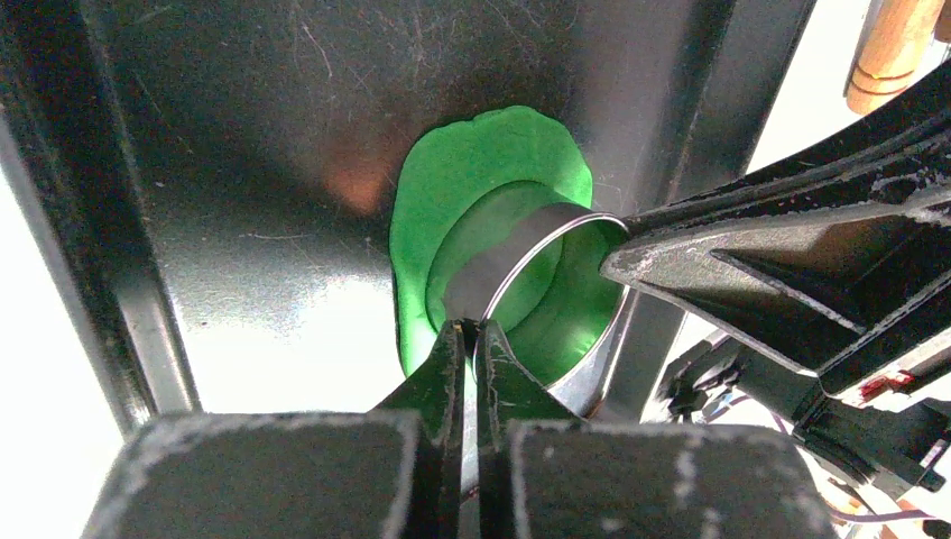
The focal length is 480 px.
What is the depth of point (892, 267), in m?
0.138
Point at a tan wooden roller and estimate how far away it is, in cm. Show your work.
Location: (899, 38)
Opposite edges: (867, 41), (917, 64)
Size in pixels = √((917 − 867)² + (64 − 41)²) = 55 px
Actual size ≈ 3.1 cm
Distance from the camera = focal length × actual size / size in pixels = 480 × 3.1 / 55 = 27.1 cm
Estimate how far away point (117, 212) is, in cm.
9.5
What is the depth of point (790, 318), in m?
0.162
